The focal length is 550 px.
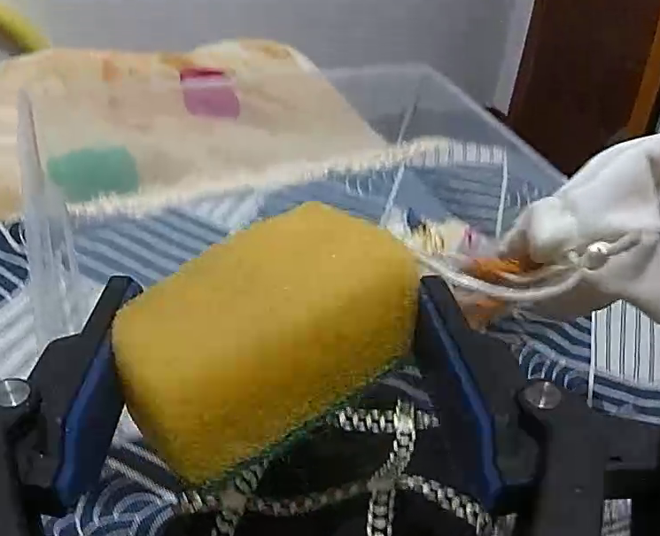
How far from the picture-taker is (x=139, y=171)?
29.5 centimetres

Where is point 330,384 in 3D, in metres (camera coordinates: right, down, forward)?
(0.000, 0.024, 0.110)

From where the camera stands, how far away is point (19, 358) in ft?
0.719

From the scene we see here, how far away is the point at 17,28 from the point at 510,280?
5.009ft

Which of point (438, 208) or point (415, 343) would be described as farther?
point (438, 208)

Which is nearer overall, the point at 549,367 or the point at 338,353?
the point at 338,353

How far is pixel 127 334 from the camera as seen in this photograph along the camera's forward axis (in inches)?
3.87

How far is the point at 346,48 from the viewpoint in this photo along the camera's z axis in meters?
1.847

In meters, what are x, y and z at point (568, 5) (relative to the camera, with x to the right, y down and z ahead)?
(1.027, -1.030, 1.924)

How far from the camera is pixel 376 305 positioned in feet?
0.370

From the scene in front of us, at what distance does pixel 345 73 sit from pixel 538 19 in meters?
2.206

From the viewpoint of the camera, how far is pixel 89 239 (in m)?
0.277

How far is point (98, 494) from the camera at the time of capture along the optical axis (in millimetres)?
188

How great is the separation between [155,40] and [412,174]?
1.376m

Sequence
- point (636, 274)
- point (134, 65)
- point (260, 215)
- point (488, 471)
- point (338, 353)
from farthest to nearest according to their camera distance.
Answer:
point (134, 65), point (260, 215), point (636, 274), point (338, 353), point (488, 471)

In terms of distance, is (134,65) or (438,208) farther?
(134,65)

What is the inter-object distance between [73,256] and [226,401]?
20.7 centimetres

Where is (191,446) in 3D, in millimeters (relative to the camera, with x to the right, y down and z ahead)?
(-25, 34, 96)

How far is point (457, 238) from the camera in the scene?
0.306m

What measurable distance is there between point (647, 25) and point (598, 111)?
41.6 centimetres

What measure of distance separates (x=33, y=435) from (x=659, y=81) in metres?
1.478

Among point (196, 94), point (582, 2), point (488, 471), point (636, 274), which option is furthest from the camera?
point (582, 2)

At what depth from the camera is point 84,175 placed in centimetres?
27.9
